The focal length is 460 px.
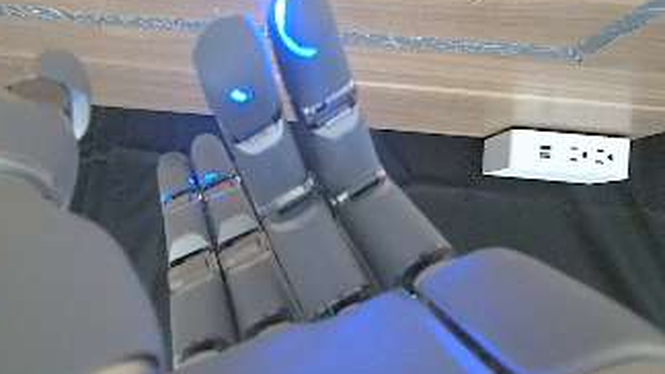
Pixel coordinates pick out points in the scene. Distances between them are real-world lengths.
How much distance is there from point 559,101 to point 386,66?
0.188 m

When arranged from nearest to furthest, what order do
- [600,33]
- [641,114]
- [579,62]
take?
[600,33]
[579,62]
[641,114]

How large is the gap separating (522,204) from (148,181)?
483 mm

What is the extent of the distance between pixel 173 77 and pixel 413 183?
12.90 inches

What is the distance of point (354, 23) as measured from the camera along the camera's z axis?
33.0cm

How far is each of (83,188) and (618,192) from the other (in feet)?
2.211

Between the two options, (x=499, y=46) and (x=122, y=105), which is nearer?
(x=499, y=46)

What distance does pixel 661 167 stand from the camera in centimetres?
61.7

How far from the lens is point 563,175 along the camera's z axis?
597mm

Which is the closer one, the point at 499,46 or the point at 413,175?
the point at 499,46

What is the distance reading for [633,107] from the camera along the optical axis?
1.628 ft

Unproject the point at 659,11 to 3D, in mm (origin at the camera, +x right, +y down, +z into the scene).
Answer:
(186, -92, 309)

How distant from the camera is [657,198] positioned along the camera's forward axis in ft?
2.035

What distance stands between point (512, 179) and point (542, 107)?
0.151 m

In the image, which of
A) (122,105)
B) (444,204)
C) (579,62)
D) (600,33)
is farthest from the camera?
(444,204)

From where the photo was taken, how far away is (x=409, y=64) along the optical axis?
400 mm

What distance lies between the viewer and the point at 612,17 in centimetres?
31.8

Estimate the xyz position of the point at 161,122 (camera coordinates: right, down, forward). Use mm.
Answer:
(-226, -77, 579)

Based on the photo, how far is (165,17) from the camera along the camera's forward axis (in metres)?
0.325

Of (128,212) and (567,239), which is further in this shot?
(567,239)

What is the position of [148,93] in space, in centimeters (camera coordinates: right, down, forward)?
(-21.2, -9.8, 50.6)

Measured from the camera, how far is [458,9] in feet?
1.013

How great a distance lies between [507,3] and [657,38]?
117 mm
